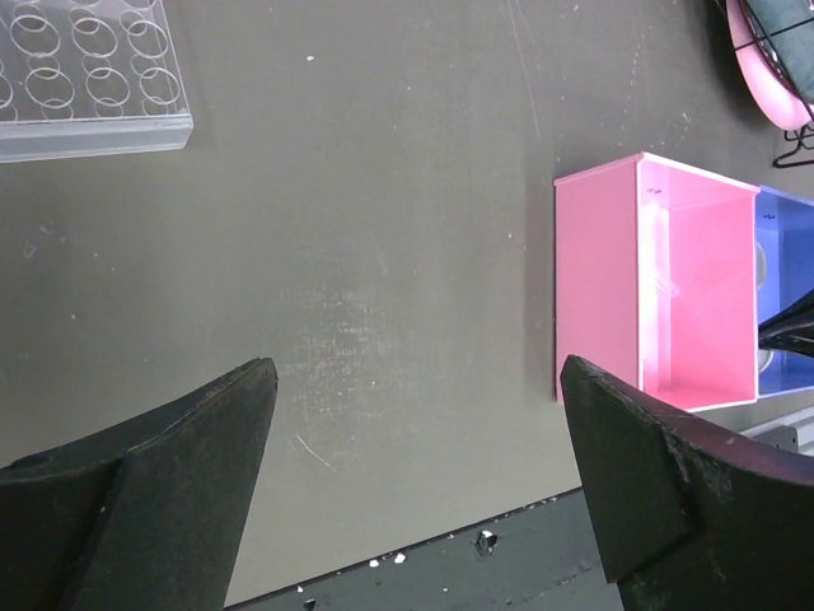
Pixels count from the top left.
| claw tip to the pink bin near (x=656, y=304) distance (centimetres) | 35 |
